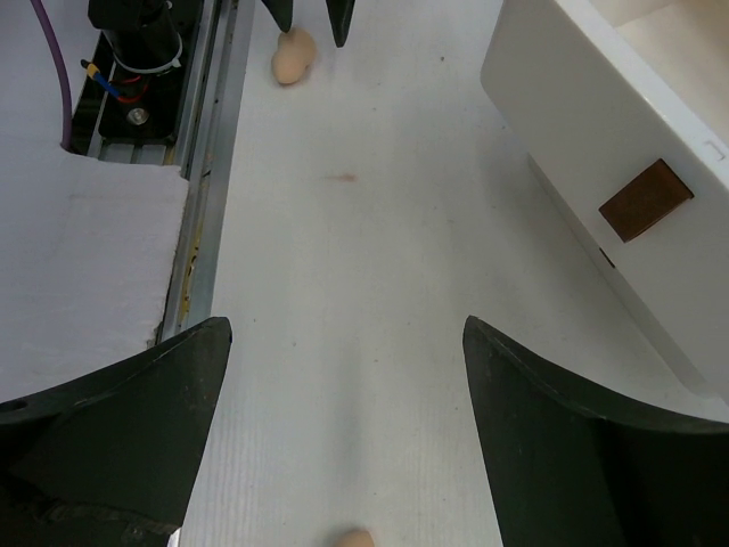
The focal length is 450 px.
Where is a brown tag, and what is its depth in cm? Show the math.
Location: (646, 199)
Endpoints: (611, 227), (677, 177)
Size in the image = √((677 - 611)² + (227 - 177)²) = 83 px
True size ≈ 3.4 cm
Distance = focal length · true size / size in the image = 450 · 3.4 / 83 = 18.4 cm
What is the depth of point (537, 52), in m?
0.219
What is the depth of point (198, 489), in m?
0.311
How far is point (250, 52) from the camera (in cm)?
46.5
